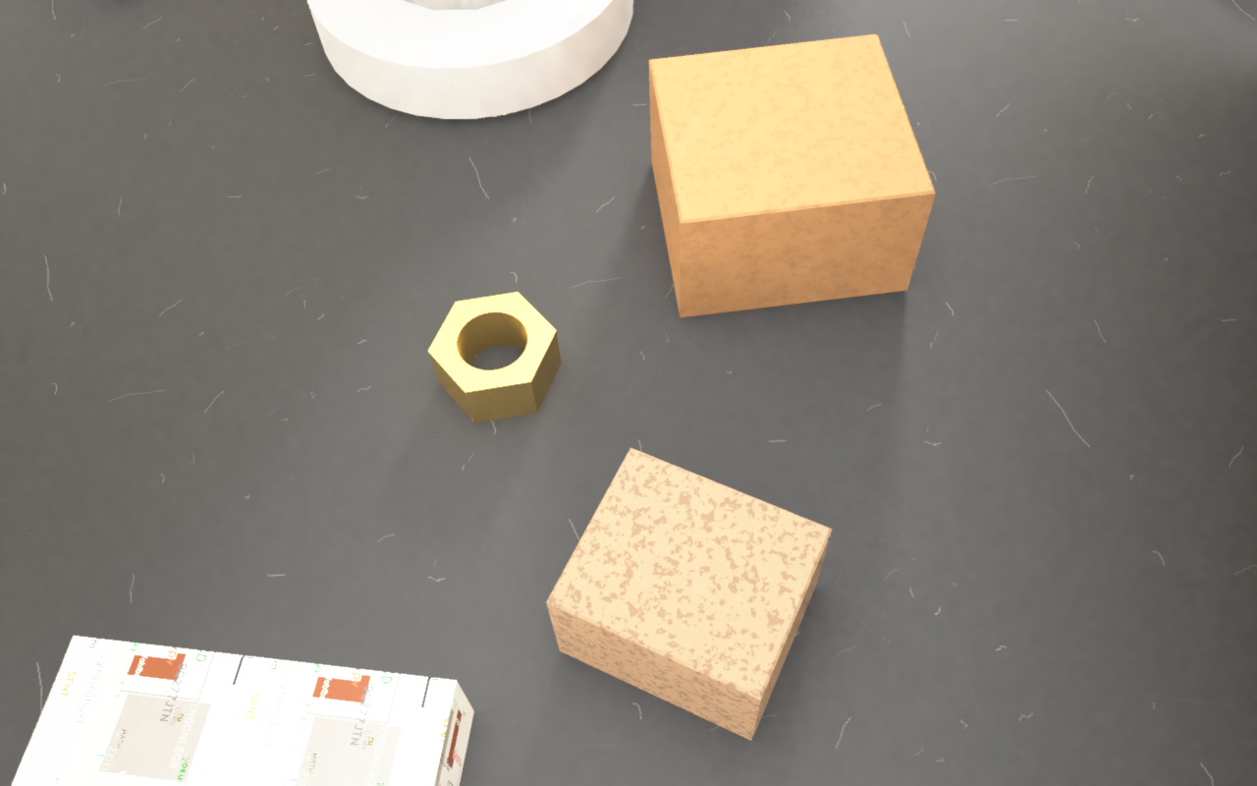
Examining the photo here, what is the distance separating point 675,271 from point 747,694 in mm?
167

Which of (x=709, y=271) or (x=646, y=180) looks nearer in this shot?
(x=709, y=271)

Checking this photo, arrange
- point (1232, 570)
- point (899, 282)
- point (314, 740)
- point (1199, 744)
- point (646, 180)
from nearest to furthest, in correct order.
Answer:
point (314, 740) < point (1199, 744) < point (1232, 570) < point (899, 282) < point (646, 180)

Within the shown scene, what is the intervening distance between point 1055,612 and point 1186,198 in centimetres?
18.7

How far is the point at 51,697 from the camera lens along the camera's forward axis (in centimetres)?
29.7

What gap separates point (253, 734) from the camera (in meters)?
0.289

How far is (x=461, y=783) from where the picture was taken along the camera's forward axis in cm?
31.1

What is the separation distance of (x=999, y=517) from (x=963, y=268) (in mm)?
103

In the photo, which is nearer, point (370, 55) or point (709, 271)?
point (709, 271)

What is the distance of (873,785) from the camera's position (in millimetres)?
306

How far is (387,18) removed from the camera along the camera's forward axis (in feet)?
1.440

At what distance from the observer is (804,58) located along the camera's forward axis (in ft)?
1.278

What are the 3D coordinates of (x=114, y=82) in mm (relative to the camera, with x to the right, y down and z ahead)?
(-228, -138, 477)

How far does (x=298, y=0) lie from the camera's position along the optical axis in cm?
50.2

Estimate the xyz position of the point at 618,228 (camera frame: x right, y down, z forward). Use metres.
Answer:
(-0.004, -0.064, 0.420)

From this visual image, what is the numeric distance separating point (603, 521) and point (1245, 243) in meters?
0.275

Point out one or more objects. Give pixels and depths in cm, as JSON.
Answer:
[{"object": "nut", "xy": [486, 332], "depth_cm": 38.4}]

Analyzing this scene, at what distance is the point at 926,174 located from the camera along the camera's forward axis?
35.7 cm
